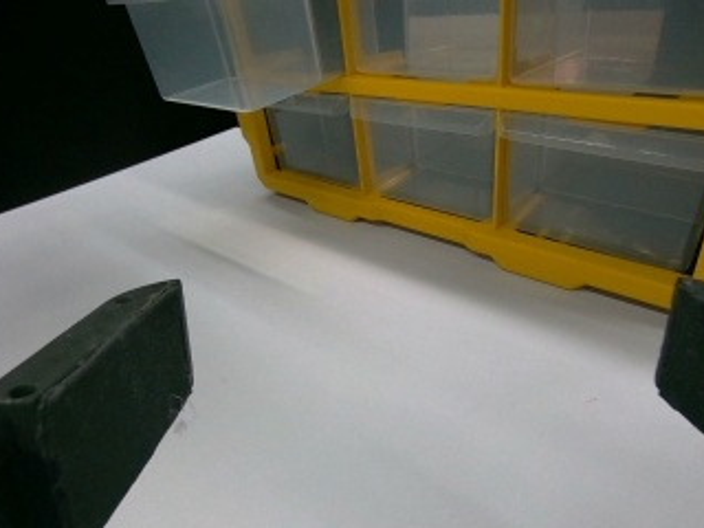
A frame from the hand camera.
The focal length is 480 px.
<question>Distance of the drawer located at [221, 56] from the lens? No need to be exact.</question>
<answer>30 centimeters</answer>
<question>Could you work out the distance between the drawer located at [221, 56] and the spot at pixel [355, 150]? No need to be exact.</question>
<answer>13 centimeters</answer>
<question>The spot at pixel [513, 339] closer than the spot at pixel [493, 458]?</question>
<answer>No</answer>
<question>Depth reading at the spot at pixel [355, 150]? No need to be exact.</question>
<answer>39 centimeters</answer>
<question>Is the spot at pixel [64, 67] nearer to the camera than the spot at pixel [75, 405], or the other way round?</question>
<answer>The spot at pixel [75, 405]</answer>
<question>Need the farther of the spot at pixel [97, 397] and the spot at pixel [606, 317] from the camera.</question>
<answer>The spot at pixel [606, 317]</answer>
